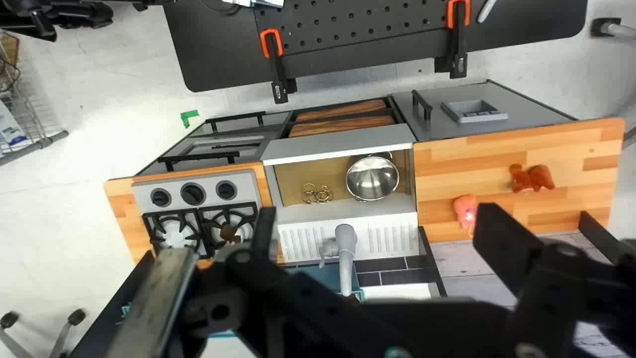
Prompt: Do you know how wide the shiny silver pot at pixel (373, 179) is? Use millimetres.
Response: Around 125 millimetres, I'd say.

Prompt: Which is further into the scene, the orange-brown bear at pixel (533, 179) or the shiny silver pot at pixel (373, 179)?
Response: The shiny silver pot, by depth.

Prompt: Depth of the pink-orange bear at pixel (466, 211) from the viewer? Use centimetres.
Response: Looks like 77.9 centimetres.

